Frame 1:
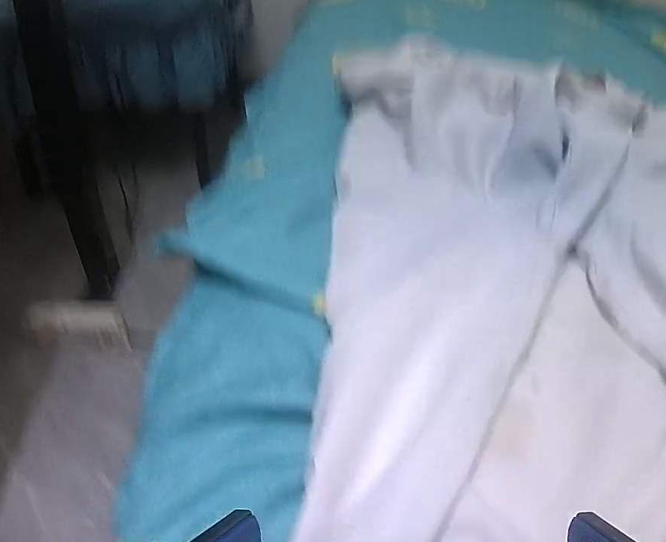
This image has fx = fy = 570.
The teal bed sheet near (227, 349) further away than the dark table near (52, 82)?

no

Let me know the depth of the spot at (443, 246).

32.1 cm

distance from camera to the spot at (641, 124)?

42.5 cm

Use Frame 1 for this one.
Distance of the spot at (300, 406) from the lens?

25.7 cm

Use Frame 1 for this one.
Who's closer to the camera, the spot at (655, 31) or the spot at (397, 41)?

the spot at (397, 41)

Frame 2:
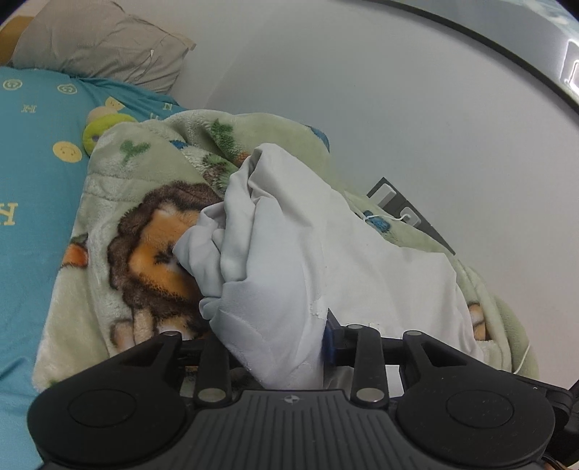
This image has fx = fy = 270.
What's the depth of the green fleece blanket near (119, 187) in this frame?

23.3 cm

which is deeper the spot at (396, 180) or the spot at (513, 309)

the spot at (396, 180)

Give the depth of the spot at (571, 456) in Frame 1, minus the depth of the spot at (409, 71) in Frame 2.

-33.6 cm

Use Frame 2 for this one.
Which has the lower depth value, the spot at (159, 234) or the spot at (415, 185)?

the spot at (159, 234)

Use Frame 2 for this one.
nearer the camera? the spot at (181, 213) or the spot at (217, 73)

the spot at (181, 213)

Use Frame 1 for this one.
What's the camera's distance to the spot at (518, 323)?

28.1 cm

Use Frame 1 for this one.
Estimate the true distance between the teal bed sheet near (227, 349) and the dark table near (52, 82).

55.4 cm

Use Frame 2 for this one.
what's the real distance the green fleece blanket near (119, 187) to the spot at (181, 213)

9.6 cm

